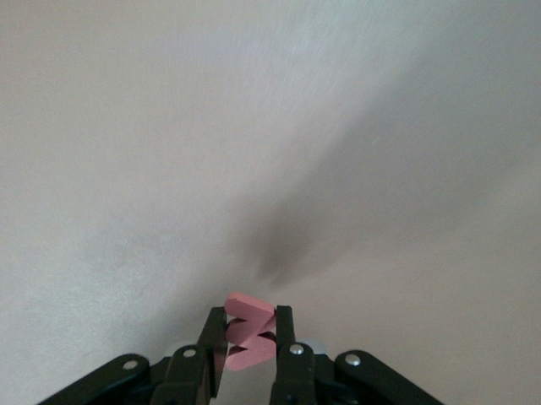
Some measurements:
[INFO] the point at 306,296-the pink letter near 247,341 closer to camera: The pink letter near 247,341
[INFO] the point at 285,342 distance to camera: 12.4 cm
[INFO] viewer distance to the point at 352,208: 20.3 cm
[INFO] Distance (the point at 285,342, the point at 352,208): 10.3 cm
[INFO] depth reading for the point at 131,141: 19.1 cm
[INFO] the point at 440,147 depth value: 19.9 cm
